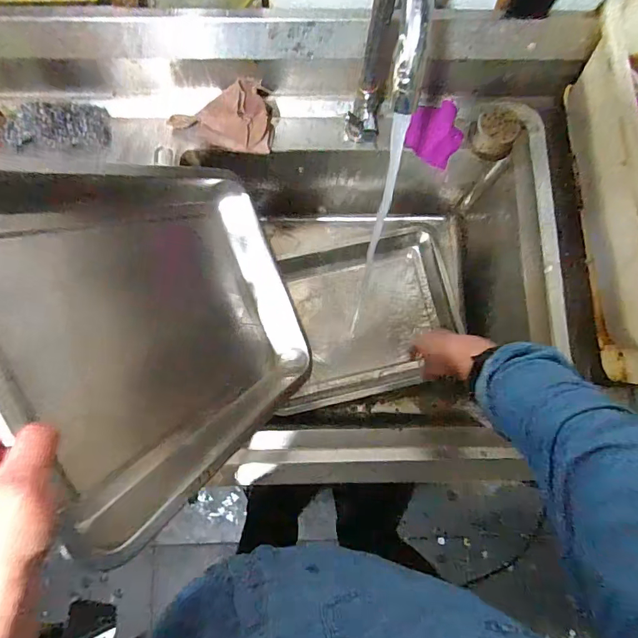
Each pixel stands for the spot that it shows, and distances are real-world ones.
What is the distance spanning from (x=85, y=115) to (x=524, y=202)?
654 millimetres

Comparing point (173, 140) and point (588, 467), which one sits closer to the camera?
point (588, 467)

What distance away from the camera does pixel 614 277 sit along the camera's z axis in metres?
0.516

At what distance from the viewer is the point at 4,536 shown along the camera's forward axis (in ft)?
0.762

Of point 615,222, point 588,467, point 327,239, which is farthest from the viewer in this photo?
point 327,239

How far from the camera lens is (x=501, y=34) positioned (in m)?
0.570

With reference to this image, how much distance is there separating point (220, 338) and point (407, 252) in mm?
453

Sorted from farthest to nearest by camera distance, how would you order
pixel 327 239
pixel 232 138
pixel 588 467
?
pixel 327 239 → pixel 232 138 → pixel 588 467

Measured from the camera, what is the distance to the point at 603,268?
0.539 metres

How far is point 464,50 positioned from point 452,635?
647 millimetres

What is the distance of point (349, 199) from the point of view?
0.808 meters

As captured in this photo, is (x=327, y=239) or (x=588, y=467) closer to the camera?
(x=588, y=467)

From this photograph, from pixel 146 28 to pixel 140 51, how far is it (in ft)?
0.094

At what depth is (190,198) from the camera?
550mm

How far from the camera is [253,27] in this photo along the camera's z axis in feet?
1.823

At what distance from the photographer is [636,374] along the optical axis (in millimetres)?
565

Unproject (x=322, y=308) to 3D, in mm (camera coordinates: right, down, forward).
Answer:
(7, -20, 853)

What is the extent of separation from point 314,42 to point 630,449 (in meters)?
0.563

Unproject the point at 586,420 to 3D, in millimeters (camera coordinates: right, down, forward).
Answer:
(206, 79, 332)

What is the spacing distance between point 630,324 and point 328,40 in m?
0.506

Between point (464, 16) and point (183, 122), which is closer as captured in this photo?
point (464, 16)

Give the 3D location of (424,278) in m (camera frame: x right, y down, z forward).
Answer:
(0.210, -0.080, 0.858)

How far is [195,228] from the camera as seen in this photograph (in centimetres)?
55.9
